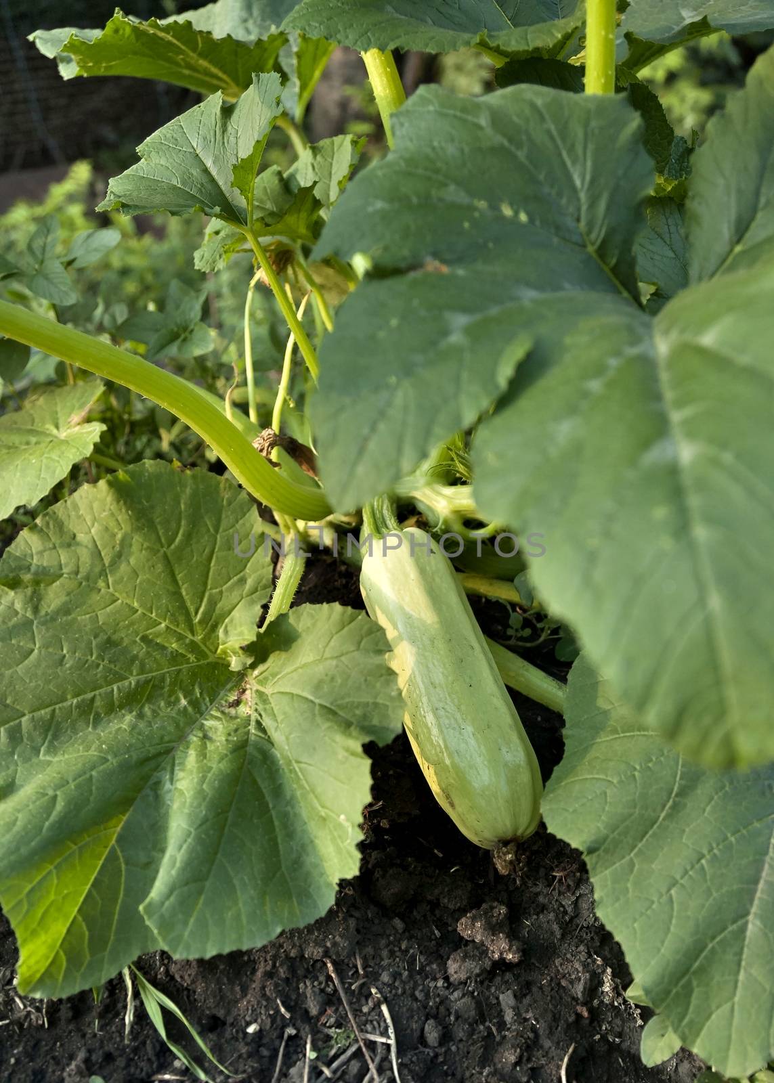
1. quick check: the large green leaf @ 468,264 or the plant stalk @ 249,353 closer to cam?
large green leaf
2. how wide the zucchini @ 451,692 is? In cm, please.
6.1
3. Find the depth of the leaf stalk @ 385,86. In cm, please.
95.1
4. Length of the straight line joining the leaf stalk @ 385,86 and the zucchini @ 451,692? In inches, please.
15.6
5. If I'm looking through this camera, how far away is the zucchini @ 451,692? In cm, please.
87.9
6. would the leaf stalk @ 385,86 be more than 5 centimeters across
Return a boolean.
false
